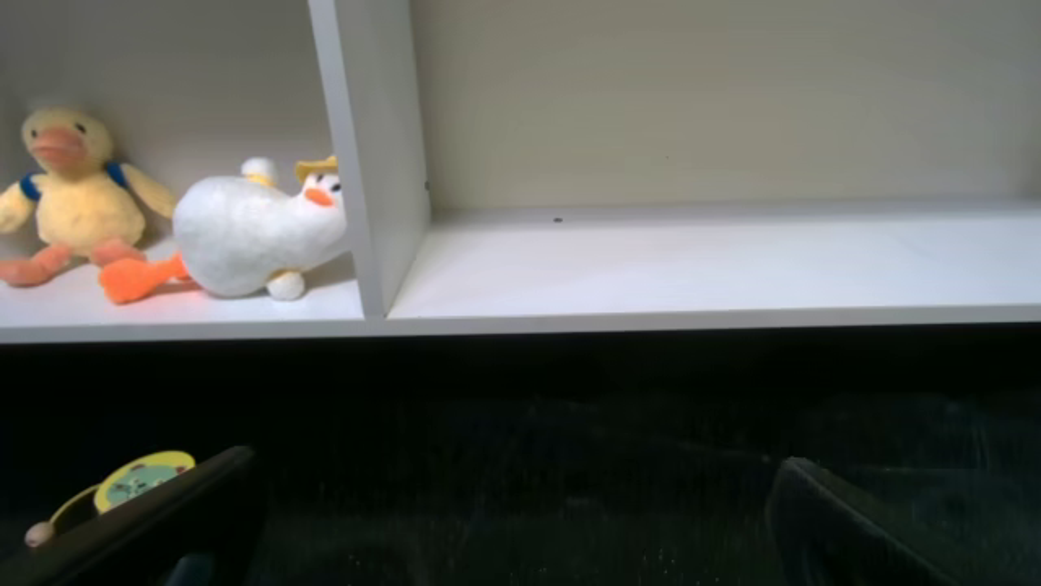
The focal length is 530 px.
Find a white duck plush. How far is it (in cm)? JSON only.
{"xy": [254, 235], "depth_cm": 33.1}
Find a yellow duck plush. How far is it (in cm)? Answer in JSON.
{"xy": [77, 194], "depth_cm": 38.1}
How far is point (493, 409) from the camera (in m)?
0.39
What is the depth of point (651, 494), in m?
0.31
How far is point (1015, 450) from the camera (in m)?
0.33
